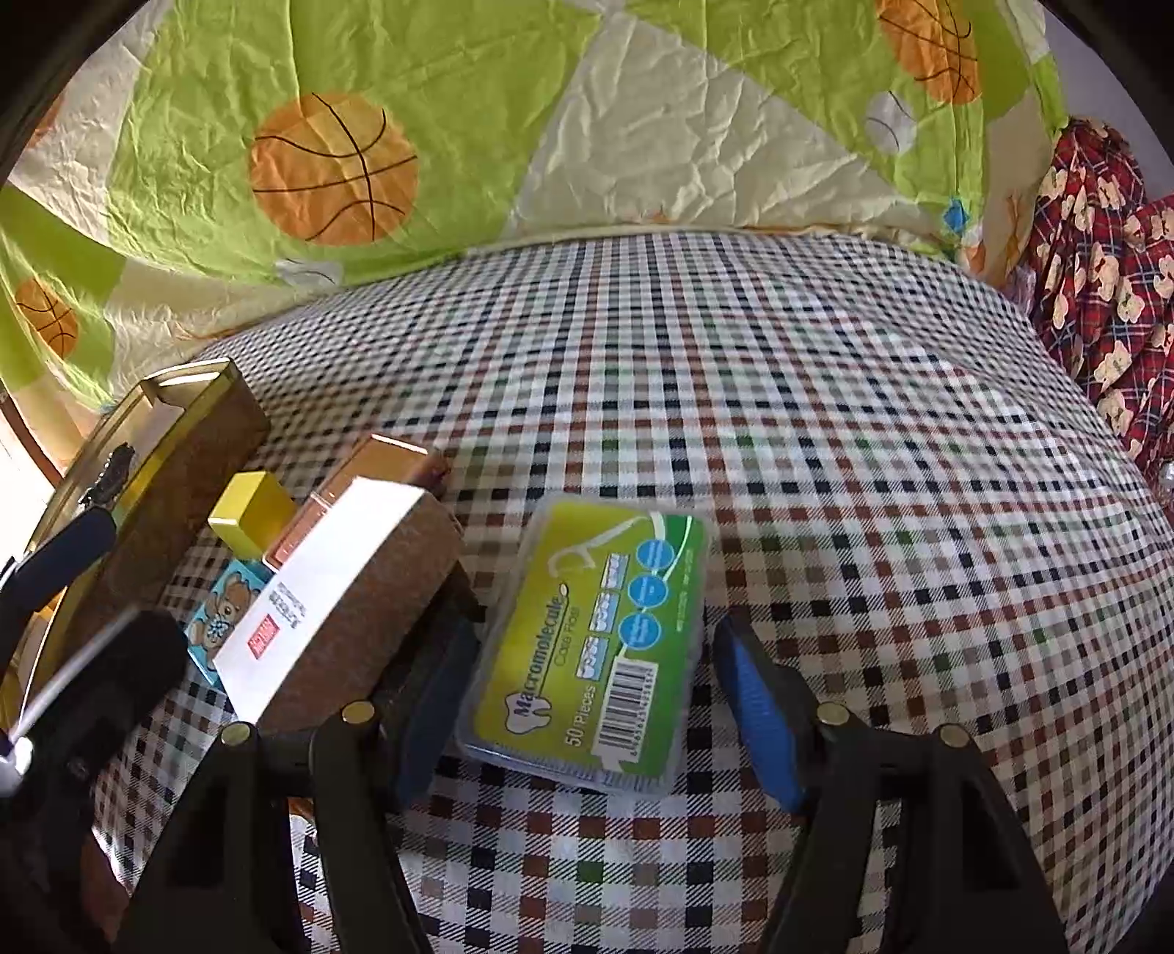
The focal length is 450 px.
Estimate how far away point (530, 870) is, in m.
0.085
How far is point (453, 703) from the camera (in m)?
0.088
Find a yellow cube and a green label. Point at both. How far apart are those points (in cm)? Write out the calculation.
Yellow cube: at (254, 508), depth ≈ 14.5 cm
Green label: at (596, 650), depth ≈ 9.9 cm
Difference across the image ≈ 14.1 cm
Depth difference = 14.5 - 9.9 = 4.6 cm
Distance = √(difference across the image² + depth difference²) = √(14.1² + 4.6²) = 14.8 cm
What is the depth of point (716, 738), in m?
0.105
